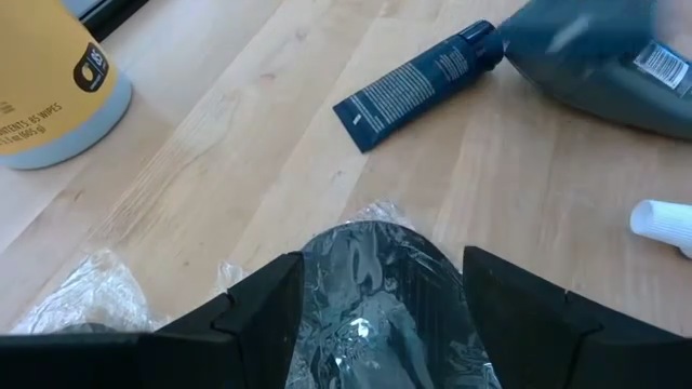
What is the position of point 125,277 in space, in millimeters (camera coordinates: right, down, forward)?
(-118, 42, 184)

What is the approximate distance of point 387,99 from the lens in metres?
0.20

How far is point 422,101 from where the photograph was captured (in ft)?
0.66

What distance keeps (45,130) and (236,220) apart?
14.7 cm

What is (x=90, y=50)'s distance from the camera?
0.23 m

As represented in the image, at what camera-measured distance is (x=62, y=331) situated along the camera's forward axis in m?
0.18

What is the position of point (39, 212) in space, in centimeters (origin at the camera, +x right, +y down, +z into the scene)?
(-19.7, 0.9, 22.0)

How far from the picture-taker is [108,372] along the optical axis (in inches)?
1.47

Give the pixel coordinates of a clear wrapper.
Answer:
(368, 292)

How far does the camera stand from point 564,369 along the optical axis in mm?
63

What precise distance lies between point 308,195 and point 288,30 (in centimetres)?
16.5

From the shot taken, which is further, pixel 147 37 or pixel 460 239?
pixel 147 37

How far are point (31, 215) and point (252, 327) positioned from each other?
0.785 ft

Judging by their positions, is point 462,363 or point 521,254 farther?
point 521,254

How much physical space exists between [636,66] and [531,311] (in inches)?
6.20

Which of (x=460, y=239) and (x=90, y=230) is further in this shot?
(x=90, y=230)

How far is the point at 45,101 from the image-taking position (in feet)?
0.70

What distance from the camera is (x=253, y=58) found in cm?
27.1
